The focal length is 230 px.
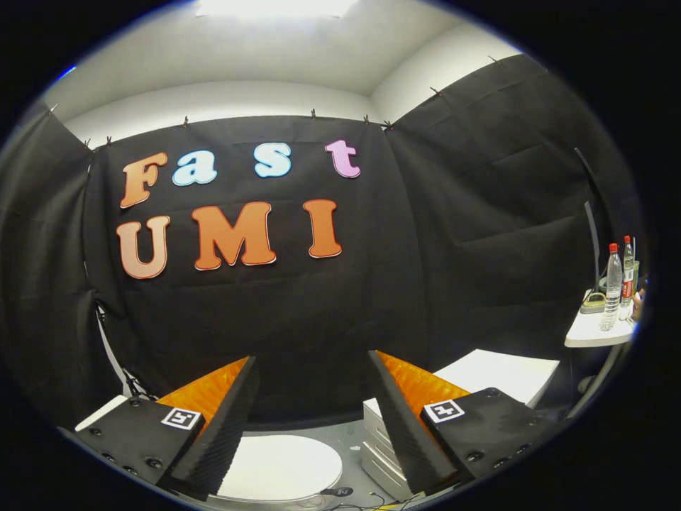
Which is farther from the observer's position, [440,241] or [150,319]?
[440,241]

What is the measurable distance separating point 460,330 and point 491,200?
0.774 metres

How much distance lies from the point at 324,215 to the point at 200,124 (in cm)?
105.0

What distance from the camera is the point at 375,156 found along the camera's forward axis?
1353 millimetres

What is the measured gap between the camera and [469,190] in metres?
1.061

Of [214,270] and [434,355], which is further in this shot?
[434,355]

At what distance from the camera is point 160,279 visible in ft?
2.720

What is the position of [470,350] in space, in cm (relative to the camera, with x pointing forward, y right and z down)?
(99.2, 70.8, 55.1)

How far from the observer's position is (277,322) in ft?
3.250

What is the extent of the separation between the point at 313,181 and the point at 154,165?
0.916 meters

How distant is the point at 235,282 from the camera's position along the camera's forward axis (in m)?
0.947

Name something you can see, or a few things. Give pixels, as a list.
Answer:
- small desk (595,333)
- closed white toilet lid (279,468)

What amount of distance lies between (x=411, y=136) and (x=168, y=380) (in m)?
2.265

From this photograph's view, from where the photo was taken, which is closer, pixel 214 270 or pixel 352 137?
pixel 214 270

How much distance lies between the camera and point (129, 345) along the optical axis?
0.763 meters

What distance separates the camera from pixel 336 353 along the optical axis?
1.078m

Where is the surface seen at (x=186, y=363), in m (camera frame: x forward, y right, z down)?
(0.844, -0.742, 0.616)

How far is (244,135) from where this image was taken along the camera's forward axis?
1103 mm
